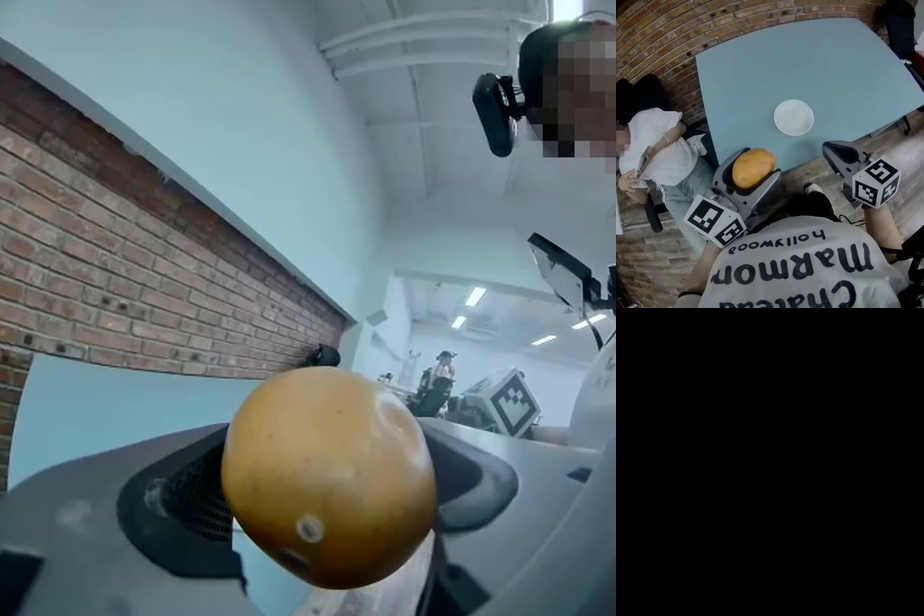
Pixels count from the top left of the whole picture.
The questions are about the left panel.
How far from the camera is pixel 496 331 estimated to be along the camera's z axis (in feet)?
14.286

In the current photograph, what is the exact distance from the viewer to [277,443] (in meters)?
0.061

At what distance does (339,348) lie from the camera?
6.857 ft

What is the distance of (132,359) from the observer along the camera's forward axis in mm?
632

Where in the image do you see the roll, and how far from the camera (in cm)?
(329, 473), 5.3 cm

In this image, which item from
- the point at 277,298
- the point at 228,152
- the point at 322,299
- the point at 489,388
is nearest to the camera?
the point at 489,388

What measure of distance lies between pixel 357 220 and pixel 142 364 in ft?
5.739

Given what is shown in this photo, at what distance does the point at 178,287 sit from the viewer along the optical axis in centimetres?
76.1

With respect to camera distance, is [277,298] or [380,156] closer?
[277,298]

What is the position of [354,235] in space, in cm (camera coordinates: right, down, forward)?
(38.4, -61.6, 169.4)

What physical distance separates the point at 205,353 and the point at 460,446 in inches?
39.19

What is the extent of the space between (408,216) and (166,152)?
247.5 centimetres

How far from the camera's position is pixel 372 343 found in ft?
9.249

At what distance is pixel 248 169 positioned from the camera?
0.772 meters

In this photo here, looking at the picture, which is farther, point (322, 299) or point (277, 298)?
point (322, 299)

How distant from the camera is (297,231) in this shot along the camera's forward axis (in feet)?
3.613

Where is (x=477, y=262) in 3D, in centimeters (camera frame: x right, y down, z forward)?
(169.6, -48.1, 172.9)

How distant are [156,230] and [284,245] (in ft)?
1.903
